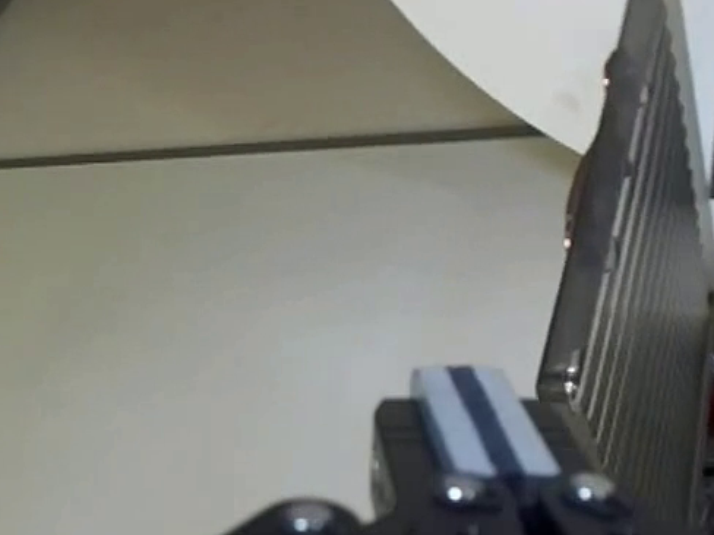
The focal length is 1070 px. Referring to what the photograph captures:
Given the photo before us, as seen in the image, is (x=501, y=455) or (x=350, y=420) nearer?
(x=501, y=455)

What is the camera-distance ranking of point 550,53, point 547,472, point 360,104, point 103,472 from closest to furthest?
point 547,472, point 550,53, point 103,472, point 360,104

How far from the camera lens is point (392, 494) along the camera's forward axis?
0.140m

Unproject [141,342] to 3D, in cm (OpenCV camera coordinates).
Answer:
(-23.4, 8.1, 114.1)

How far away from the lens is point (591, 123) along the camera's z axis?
0.871 meters

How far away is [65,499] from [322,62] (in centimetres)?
66.2

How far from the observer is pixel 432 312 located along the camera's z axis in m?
1.025

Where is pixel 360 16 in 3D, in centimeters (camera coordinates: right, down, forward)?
(0.2, -32.8, 143.1)

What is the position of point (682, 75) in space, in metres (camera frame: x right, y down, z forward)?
(0.121, -0.072, 0.421)

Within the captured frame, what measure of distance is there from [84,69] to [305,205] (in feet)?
1.948

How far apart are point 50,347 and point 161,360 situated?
0.165m

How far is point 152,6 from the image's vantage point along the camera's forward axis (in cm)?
166.9

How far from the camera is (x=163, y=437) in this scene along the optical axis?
1032mm

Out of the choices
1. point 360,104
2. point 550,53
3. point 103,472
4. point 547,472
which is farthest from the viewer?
point 360,104

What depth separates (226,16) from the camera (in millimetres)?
1562

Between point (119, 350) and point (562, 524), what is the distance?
1.058m

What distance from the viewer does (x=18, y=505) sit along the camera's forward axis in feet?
3.402

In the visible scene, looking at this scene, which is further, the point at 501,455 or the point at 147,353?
the point at 147,353

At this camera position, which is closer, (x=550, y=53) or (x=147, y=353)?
(x=550, y=53)

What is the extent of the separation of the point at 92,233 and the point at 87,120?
0.258 m

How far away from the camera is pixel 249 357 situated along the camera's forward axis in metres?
1.067

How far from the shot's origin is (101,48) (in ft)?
5.372

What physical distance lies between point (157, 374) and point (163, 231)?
22.9 centimetres
